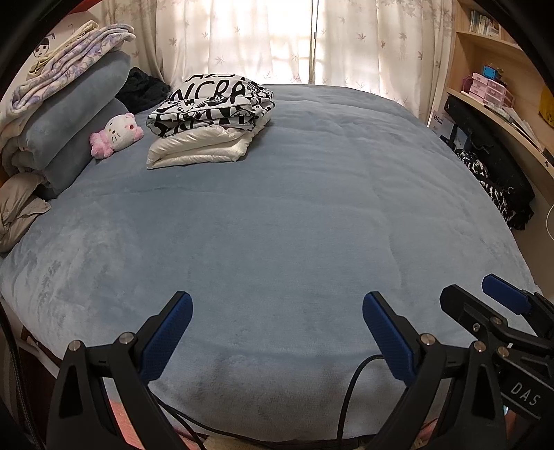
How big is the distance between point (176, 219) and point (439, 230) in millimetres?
562

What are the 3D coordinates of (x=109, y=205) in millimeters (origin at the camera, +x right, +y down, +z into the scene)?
(-430, -75, 430)

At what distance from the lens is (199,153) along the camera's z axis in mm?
502

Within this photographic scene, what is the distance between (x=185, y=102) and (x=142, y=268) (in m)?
0.439

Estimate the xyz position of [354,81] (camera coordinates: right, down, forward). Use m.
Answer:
(0.524, -1.015, 1.086)

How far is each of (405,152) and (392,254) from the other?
466 mm

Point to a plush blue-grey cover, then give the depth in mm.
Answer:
[294, 215], 411 mm

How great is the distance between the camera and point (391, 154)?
1.898 feet

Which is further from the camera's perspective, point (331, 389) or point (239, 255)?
point (239, 255)

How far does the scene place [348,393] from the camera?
7.64 inches

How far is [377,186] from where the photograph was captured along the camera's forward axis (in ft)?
1.547

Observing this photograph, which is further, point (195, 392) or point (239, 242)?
point (239, 242)

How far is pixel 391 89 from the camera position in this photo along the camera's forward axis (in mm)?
1054

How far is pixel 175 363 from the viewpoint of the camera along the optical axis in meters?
0.216

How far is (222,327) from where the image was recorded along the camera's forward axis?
0.262 meters

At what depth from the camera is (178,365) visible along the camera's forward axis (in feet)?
0.706

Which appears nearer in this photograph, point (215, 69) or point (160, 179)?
point (160, 179)

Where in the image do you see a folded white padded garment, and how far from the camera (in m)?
[197, 149], 0.497 m

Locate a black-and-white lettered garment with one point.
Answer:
(215,104)

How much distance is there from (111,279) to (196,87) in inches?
21.91

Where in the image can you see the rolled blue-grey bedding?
[76,114]
